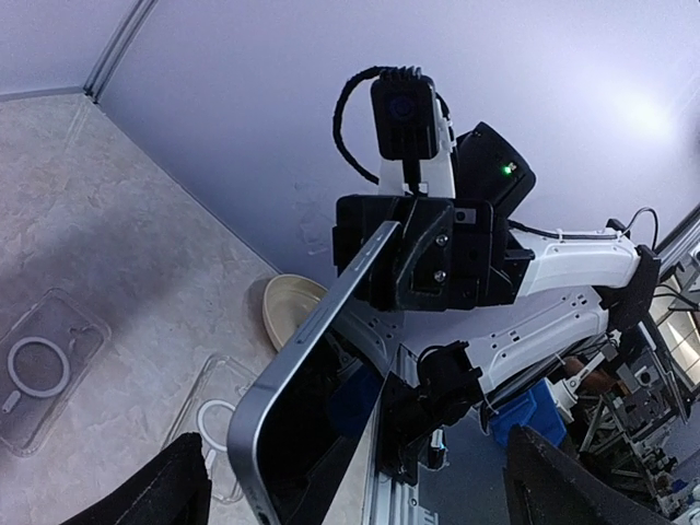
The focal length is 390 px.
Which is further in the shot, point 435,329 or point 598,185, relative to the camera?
point 435,329

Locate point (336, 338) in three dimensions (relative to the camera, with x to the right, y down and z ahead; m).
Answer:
(-0.004, 0.021, 0.109)

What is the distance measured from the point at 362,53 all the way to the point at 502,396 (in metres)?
0.703

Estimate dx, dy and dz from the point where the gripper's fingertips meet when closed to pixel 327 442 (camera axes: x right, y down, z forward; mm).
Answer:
(-8, 0, 8)

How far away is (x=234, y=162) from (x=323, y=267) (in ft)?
0.787

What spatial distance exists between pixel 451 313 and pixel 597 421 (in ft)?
11.740

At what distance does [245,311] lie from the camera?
48.1cm

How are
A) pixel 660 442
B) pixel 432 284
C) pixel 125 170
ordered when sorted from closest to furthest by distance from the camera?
pixel 432 284
pixel 125 170
pixel 660 442

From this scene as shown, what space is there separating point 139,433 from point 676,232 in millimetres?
866

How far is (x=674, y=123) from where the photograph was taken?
0.481 m

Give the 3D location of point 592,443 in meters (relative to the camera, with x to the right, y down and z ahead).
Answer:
(2.287, 1.711, 2.896)

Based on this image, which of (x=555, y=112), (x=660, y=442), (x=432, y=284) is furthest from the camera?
(x=660, y=442)

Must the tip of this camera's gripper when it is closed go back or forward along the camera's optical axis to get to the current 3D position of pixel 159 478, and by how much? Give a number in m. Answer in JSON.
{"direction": "back", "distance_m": 0.026}

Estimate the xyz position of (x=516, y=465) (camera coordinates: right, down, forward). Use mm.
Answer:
(43, 53, 85)

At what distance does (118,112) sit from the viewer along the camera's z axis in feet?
2.021

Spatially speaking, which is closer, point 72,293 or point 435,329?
point 72,293

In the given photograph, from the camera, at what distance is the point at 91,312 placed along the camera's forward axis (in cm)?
30.7

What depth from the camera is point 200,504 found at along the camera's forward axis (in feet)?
0.281

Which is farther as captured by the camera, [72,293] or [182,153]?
[182,153]

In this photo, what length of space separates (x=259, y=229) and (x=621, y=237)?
562 mm

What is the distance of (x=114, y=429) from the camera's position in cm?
25.1

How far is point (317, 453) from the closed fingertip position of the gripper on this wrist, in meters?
0.011

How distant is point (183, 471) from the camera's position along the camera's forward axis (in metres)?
0.080

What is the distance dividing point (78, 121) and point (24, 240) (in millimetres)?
280

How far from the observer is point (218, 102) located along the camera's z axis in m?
0.589

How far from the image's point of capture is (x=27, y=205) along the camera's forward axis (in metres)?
0.313

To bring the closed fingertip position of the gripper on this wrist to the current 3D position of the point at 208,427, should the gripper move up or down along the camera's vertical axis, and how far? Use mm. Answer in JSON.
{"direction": "down", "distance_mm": 102}
